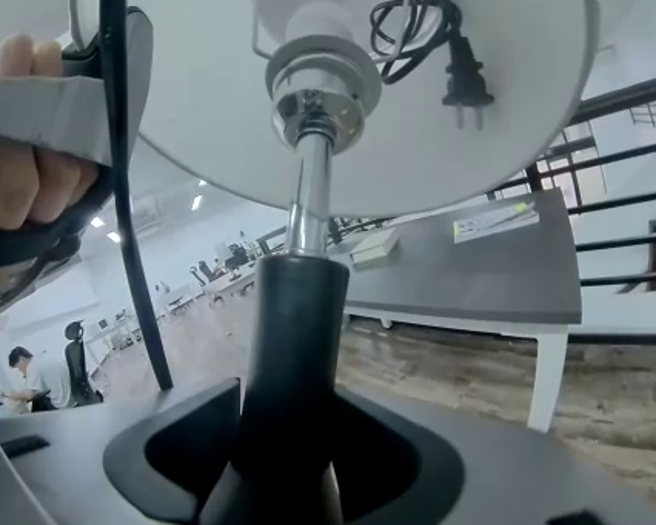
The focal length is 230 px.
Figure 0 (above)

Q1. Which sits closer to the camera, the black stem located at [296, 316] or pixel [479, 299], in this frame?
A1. the black stem located at [296, 316]

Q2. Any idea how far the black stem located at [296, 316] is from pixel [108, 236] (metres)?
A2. about 5.33 metres

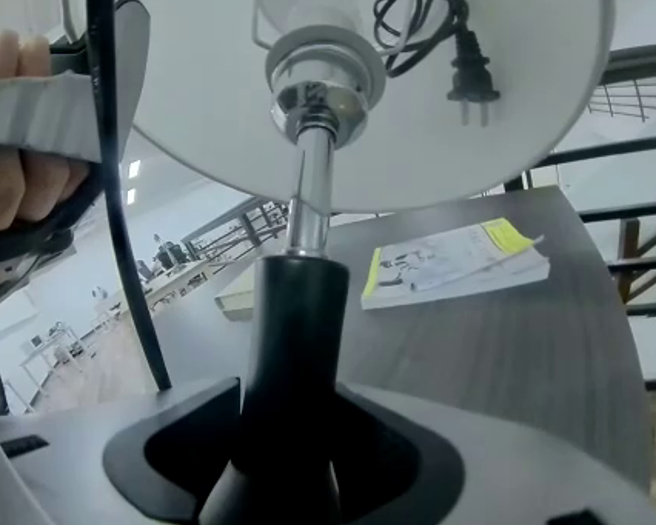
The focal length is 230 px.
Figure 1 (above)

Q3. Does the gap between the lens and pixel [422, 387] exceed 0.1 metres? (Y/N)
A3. Y

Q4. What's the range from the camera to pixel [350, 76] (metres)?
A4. about 0.10 metres

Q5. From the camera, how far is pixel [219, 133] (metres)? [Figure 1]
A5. about 0.13 metres

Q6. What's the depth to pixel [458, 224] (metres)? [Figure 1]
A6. about 0.50 metres

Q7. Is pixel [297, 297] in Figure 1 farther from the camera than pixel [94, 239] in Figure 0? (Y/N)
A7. N

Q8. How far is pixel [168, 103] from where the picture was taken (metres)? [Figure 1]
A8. about 0.11 metres

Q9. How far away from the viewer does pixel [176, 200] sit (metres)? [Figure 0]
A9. about 3.99 metres

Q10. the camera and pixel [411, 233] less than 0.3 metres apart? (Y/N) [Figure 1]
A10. N

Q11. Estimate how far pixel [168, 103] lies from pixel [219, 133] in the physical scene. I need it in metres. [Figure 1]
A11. about 0.04 metres

